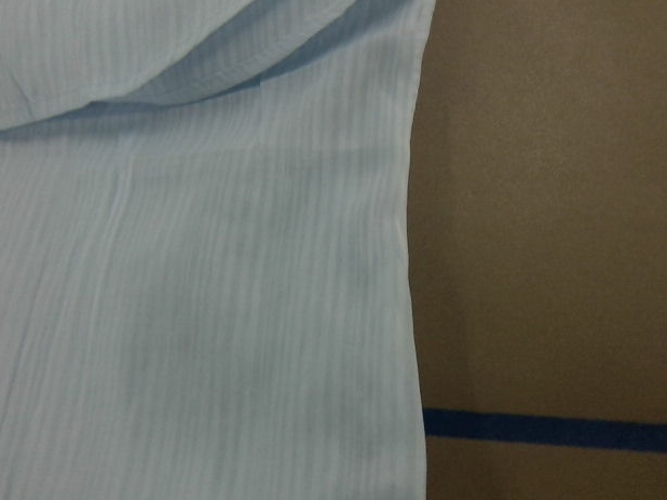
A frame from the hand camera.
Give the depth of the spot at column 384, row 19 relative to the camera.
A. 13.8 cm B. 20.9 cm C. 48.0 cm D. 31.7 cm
B.
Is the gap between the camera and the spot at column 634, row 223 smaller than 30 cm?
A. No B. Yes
B.
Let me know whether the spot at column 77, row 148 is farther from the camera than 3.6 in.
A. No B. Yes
B.
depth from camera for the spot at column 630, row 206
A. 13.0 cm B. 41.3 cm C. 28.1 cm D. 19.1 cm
D.
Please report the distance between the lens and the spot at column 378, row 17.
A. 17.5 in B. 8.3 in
B.
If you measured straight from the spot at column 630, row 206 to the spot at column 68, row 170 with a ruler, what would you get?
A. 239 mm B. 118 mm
A.
